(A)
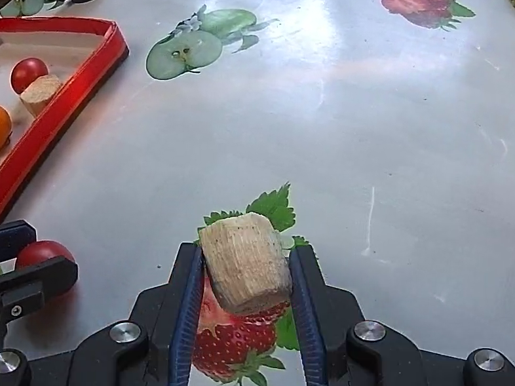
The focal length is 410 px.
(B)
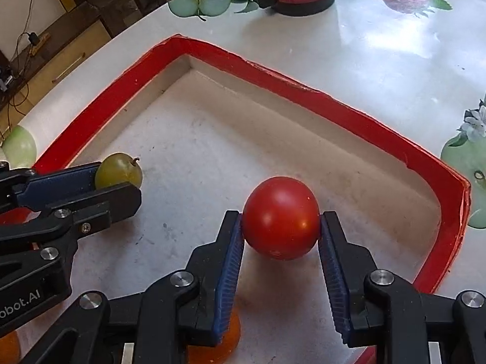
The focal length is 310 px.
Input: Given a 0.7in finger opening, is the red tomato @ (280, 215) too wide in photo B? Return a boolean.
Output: true
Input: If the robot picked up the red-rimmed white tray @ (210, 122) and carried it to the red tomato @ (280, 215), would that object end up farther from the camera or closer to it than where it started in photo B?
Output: closer
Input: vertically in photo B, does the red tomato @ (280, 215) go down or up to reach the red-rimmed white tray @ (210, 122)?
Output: up
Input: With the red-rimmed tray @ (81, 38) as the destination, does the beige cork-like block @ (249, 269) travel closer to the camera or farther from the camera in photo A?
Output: farther
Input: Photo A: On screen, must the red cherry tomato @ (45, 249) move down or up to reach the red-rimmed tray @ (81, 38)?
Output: up
